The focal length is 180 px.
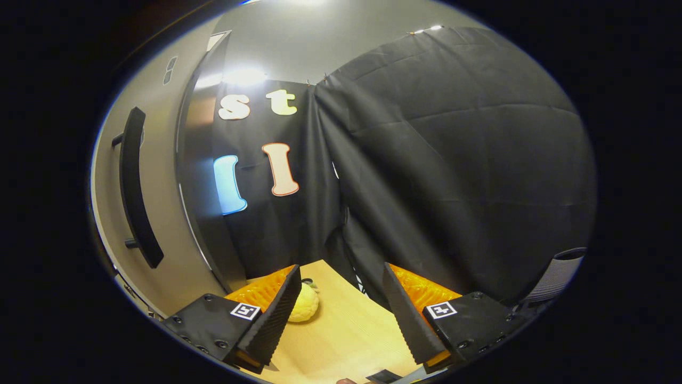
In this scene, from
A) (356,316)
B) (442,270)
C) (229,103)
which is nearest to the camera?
(356,316)

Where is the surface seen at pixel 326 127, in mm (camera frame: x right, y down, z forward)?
(-100, -512, 1030)

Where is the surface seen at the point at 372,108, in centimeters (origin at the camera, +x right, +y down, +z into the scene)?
(14.6, -48.7, 71.9)

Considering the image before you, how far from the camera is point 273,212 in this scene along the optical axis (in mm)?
798

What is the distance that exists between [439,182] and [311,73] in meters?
1.388

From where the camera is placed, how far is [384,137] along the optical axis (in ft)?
2.273

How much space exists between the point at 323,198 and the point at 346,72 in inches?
37.31

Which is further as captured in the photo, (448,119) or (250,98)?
(250,98)

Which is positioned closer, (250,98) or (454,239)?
(454,239)

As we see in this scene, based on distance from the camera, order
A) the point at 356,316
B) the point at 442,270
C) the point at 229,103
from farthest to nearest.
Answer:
1. the point at 229,103
2. the point at 442,270
3. the point at 356,316

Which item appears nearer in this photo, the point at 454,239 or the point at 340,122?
the point at 454,239

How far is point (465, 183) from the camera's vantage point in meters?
0.465

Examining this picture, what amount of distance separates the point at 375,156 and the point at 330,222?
20.28 inches

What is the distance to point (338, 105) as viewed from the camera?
3.027 ft

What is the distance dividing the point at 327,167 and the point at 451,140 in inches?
28.98

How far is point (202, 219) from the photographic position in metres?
0.262

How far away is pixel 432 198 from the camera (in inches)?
22.36

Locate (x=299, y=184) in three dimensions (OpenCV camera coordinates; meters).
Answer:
(-0.240, -0.072, 0.939)

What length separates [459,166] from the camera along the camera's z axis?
472 mm

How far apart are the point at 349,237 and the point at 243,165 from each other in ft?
2.483

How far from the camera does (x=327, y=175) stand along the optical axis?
1037 mm

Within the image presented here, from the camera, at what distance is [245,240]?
683mm

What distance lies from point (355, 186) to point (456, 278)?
0.709m
